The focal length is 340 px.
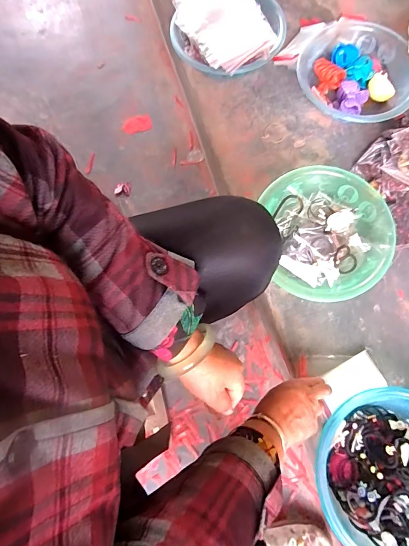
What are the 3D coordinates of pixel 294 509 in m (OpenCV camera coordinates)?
(0.181, 0.464, 0.693)

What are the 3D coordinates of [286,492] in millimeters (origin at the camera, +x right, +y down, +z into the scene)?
(168, 441, 707)

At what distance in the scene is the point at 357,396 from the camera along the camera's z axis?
1.681 ft

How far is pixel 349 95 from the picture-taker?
2.110 feet

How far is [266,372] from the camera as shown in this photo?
75.7cm

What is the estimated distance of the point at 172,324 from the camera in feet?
1.157

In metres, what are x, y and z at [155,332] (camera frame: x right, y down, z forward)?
(-0.047, 0.058, 0.349)

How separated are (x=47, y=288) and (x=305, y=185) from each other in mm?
507

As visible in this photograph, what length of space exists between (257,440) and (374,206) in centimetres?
43.3

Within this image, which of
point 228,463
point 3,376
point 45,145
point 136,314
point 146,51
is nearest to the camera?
point 3,376

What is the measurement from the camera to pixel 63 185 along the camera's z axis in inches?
12.04

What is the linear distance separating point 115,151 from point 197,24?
15.97 inches

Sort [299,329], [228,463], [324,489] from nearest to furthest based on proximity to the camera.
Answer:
[228,463], [324,489], [299,329]

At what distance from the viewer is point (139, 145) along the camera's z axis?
918 millimetres

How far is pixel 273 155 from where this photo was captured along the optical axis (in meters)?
0.676

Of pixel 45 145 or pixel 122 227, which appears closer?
pixel 45 145

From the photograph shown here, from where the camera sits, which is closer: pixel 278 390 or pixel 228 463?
pixel 228 463

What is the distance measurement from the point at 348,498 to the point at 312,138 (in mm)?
633

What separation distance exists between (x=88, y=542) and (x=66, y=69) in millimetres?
1204

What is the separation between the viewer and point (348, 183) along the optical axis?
0.590 meters

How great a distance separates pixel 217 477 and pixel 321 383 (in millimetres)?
232

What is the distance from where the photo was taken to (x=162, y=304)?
344mm

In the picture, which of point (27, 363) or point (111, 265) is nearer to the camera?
point (27, 363)
